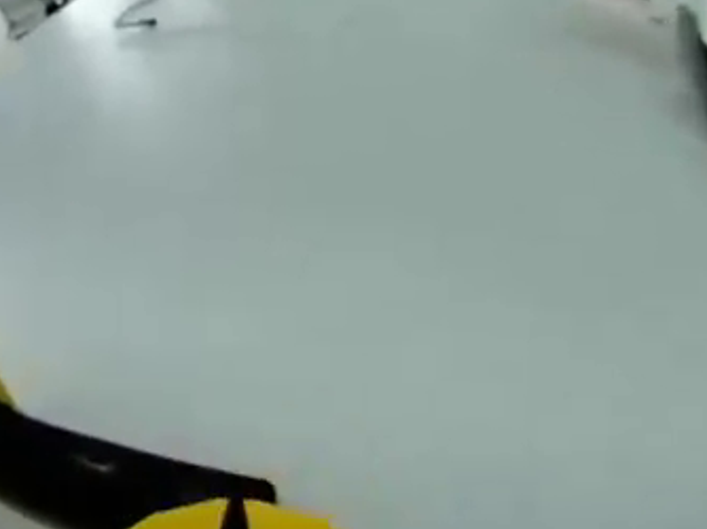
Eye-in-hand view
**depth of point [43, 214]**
approximately 0.248 m

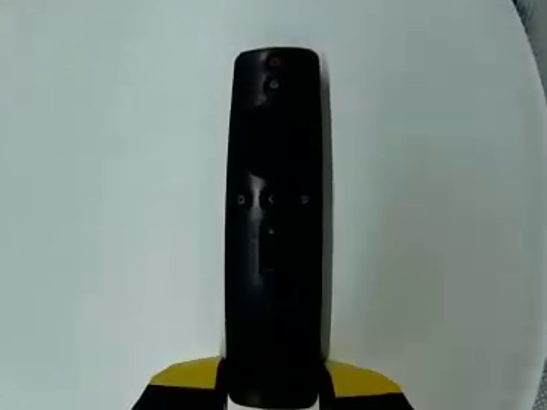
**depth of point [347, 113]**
approximately 0.131 m

